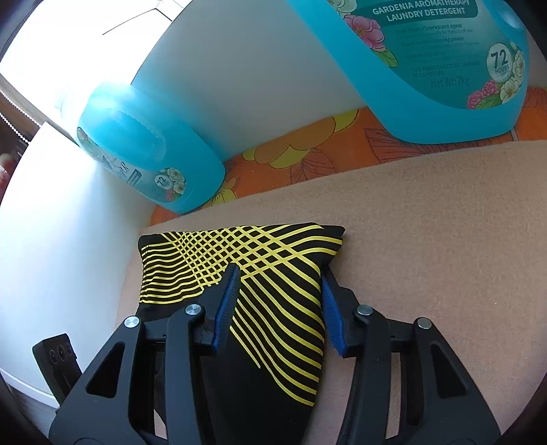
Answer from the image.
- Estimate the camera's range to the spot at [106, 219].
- 38.0cm
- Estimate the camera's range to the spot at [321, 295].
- 10.4cm
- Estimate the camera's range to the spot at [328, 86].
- 17.2cm
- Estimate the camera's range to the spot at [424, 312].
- 7.9cm
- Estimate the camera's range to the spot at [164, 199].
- 28.8cm
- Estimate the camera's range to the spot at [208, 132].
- 26.8cm
